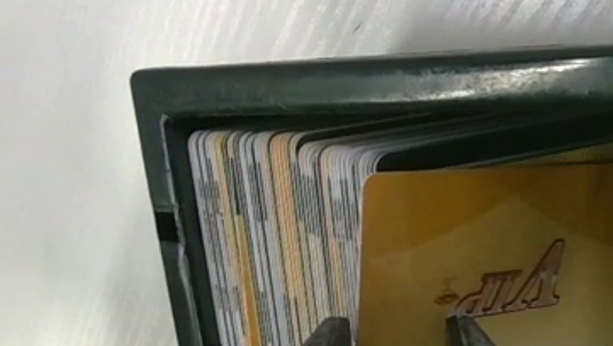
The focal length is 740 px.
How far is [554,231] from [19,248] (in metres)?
0.27

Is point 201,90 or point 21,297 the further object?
point 21,297

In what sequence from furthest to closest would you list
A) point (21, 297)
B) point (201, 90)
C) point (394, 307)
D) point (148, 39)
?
point (21, 297) → point (148, 39) → point (201, 90) → point (394, 307)

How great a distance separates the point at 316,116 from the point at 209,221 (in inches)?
1.56

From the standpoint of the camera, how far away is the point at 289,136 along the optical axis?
0.15m

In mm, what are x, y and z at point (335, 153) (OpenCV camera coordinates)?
(6, -4, 148)

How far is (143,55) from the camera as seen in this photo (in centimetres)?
27.1

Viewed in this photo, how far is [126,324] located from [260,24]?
14.7cm

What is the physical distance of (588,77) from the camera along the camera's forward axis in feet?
0.38

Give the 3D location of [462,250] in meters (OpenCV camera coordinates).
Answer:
(0.030, 0.015, 0.138)

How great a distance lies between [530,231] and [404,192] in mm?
29

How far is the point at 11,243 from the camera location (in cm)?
34.5

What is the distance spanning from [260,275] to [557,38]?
97 millimetres

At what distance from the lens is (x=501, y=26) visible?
195mm

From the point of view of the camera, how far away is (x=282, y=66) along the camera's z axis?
148 millimetres

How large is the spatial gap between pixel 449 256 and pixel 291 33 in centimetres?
11.7

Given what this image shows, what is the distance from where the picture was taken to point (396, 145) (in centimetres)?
14.3

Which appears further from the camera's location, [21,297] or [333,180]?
[21,297]

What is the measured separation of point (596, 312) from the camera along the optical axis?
15.2 centimetres

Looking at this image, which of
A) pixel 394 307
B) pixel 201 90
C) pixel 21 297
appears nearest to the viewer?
pixel 394 307

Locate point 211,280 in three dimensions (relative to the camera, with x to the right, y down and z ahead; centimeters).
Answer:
(-2.2, 2.6, 17.5)

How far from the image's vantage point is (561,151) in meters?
0.14
